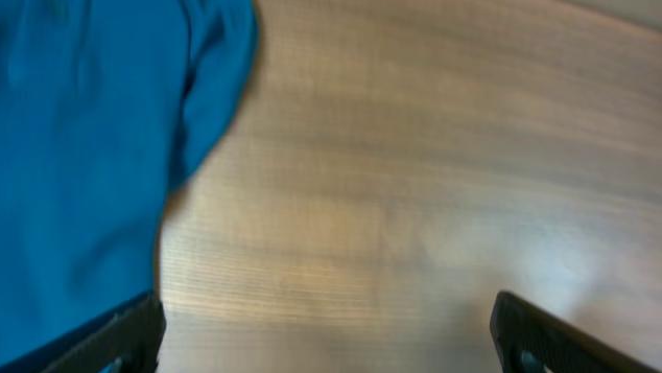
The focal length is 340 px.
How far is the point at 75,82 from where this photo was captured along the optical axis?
0.228m

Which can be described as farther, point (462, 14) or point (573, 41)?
point (573, 41)

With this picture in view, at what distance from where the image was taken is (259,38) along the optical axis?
29.6 centimetres

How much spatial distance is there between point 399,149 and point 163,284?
0.217m

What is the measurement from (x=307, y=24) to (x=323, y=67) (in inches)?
1.75

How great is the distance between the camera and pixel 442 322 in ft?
0.918

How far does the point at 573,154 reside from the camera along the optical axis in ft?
1.155

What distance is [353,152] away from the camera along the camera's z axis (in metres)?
0.294

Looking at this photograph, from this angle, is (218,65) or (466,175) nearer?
(218,65)

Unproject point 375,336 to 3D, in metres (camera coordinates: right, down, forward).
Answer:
(0.035, 0.118, 0.264)

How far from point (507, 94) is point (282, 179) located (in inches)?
9.85

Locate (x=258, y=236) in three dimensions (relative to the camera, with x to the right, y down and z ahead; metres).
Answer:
(-0.056, 0.038, 0.260)

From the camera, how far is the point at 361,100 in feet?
1.005

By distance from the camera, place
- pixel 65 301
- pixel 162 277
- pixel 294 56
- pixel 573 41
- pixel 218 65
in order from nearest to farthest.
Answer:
pixel 65 301, pixel 162 277, pixel 218 65, pixel 294 56, pixel 573 41

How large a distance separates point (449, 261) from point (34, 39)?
1.154 feet

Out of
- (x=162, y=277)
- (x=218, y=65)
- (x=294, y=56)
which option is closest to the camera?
(x=162, y=277)

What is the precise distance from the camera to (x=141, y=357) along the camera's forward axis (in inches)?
3.31

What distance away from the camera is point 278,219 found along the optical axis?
0.266 m

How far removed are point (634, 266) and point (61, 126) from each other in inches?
20.08

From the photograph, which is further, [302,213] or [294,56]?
[294,56]

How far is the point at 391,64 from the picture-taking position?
32.2 centimetres

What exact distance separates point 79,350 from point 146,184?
0.582 ft

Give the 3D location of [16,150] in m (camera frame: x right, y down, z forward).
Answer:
(-0.191, -0.022, 0.204)
